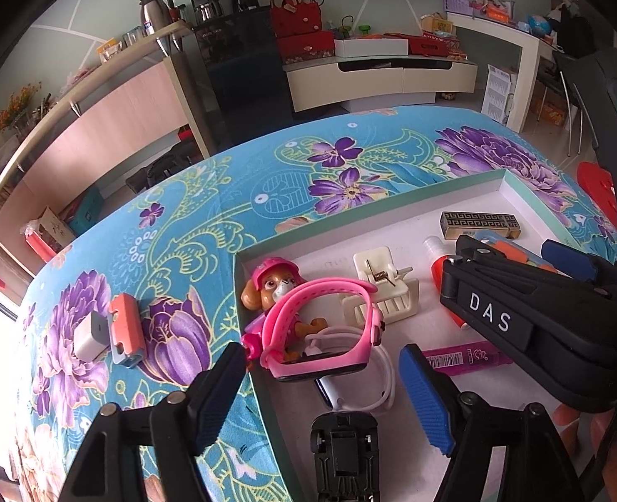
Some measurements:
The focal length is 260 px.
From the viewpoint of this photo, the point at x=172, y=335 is 192 mm away.
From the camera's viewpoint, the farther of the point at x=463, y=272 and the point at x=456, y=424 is the point at x=463, y=272.
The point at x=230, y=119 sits 1065 mm from the camera.
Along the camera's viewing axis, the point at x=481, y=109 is 1333 mm out.
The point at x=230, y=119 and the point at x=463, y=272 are 1249 mm apart.
